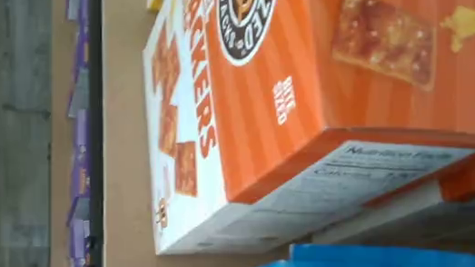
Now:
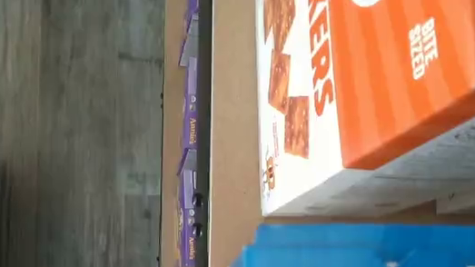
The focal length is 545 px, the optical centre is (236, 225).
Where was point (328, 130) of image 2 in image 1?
[213, 170]
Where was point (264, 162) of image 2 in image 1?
[157, 203]
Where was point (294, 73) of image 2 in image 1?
[182, 121]
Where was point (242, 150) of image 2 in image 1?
[134, 193]
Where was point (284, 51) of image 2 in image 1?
[172, 102]
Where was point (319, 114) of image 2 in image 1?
[204, 157]
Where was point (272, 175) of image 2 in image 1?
[164, 215]
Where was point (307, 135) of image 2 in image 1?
[195, 176]
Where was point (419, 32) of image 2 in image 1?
[280, 87]
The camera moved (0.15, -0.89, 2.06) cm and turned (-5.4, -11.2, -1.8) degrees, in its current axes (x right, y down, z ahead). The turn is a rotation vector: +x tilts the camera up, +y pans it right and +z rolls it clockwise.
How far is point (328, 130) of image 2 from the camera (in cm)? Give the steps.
Same point in image 1: (213, 170)
Lens distortion: small
Without the rotation = (213, 170) rotated by (5.4, 11.2, 1.8) degrees = (323, 117)
Disparity in y = 117 - 130 = -13 px
Pixels from centre = 117 - 225 = -108 px
Depth = (focal length × move down - pixels from centre × move ahead) / disparity = (545 × (-0.89) - (-108) × 2.06) / (-13) = (-485.05 - (-222.48)) / (-13) = -262.57 / (-13) = 20.2 cm
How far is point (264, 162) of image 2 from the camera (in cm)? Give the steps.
Same point in image 1: (157, 203)
Lens distortion: small
Without the rotation = (157, 203) rotated by (5.4, 11.2, 1.8) degrees = (265, 151)
Disparity in y = 151 - 162 = -11 px
Pixels from centre = 151 - 225 = -74 px
Depth = (focal length × move down - pixels from centre × move ahead) / disparity = (545 × (-0.89) - (-74) × 2.06) / (-11) = (-485.05 - (-152.44)) / (-11) = -332.61 / (-11) = 30.2 cm
